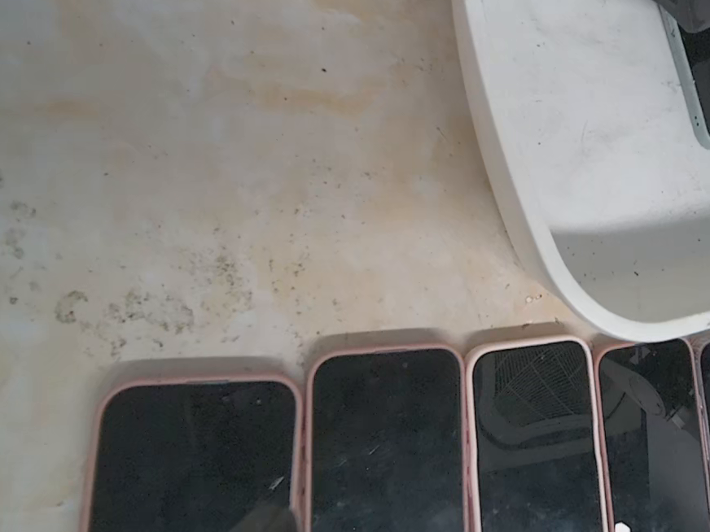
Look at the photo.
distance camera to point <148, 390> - 26.2 cm
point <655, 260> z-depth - 30.5 cm
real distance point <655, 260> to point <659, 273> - 0.8 cm
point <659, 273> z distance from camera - 30.2 cm
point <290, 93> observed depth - 28.3 cm
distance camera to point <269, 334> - 27.5 cm
